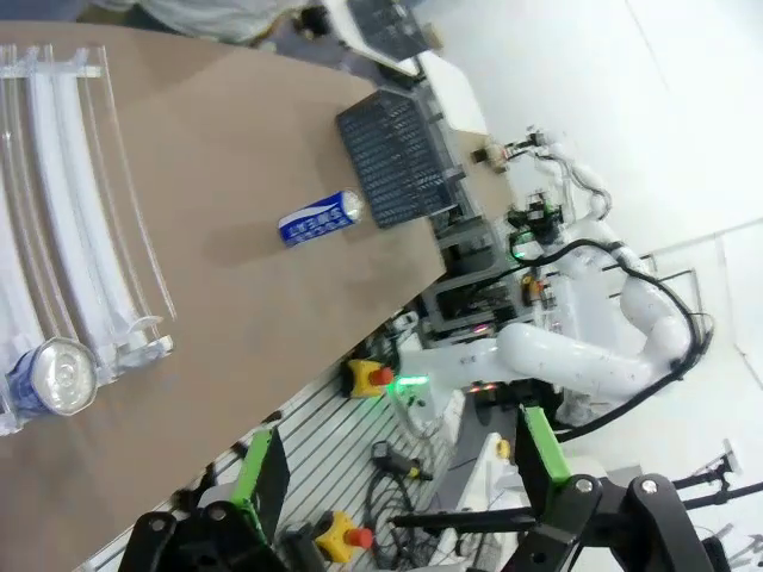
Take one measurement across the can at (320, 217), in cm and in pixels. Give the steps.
True size ≈ 5.0 cm
Edges: (315, 202), (326, 233)
Size in the image = √((326 − 315)² + (233 − 202)²) = 33 px
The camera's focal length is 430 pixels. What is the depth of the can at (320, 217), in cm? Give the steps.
Distance from the camera = focal length × true size / size in the image = 430 × 5.0 / 33 = 65.2 cm
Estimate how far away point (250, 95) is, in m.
0.662
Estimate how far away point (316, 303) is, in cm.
70.1
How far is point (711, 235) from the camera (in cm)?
325.7
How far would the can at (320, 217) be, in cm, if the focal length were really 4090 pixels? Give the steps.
Distance from the camera = focal length × true size / size in the image = 4090 × 5.0 / 33 = 619.7 cm
